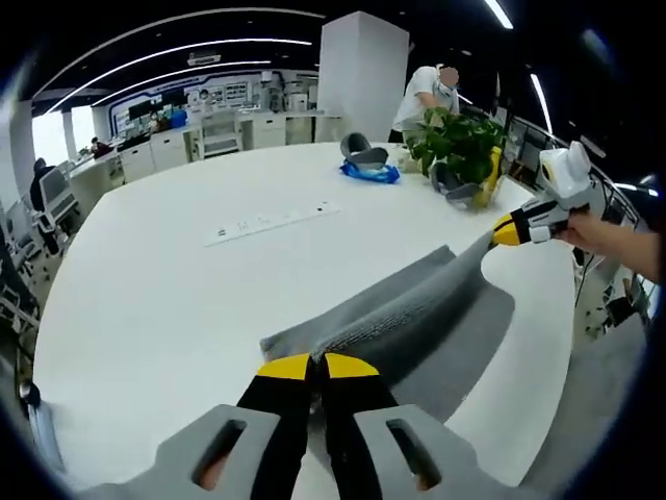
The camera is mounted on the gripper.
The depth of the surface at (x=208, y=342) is 21.0cm.
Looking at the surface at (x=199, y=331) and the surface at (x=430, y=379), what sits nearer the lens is the surface at (x=430, y=379).
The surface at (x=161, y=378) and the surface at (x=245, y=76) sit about 680.5cm from each other.
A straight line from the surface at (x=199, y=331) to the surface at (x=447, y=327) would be 29.7cm long.
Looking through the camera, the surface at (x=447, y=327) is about 22.6cm away.
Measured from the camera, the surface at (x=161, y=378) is 16.2cm away.
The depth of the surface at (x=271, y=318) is 24.7cm.
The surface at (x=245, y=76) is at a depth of 430.0cm.
